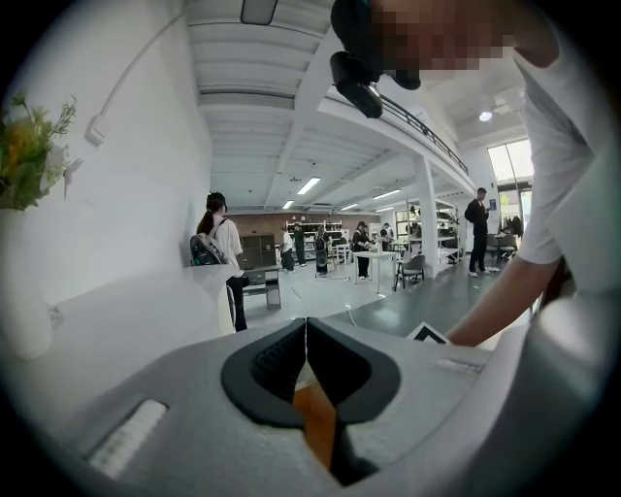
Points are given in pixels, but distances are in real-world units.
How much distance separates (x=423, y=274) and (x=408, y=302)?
1.242m

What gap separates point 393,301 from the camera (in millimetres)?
1787

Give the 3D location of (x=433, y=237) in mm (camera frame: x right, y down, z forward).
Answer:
(2385, -151, 2301)

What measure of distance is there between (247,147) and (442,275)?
4751mm

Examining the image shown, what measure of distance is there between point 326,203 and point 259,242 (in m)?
3.083

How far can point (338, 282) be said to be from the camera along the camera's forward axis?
3665mm

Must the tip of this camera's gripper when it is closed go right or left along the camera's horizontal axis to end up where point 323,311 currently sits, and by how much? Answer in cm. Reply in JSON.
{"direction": "right", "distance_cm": 25.1}

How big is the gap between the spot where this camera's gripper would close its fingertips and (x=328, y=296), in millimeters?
3008

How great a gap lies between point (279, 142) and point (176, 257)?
8.231 ft

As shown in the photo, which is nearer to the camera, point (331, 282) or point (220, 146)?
point (220, 146)

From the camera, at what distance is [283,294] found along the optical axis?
310.8 cm

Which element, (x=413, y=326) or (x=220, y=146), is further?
(x=220, y=146)

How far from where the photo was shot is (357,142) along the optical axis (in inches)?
96.06

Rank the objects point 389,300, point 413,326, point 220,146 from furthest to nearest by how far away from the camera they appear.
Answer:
point 220,146 > point 389,300 > point 413,326

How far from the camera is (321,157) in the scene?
3.018 metres

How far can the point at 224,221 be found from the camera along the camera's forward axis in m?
1.308

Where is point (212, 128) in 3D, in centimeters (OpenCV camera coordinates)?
(-148.5, -182.1, 167.6)

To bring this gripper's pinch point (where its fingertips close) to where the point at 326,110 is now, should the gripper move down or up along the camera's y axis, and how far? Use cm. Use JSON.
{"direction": "up", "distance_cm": 173.7}

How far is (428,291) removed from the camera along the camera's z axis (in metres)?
1.863

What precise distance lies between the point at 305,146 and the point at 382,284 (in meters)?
3.500

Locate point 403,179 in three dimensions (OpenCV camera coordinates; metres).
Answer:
(3.048, -2.132, 3.998)

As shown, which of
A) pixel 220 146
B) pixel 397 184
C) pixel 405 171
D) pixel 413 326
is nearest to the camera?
pixel 413 326

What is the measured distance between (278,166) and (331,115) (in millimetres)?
1820

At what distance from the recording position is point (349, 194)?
4.896 meters

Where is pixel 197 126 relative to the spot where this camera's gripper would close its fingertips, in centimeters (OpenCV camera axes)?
(-133.6, -147.8, 109.5)

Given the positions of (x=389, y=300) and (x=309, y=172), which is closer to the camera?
(x=389, y=300)

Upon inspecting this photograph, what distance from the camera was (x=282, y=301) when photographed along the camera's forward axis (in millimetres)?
2777
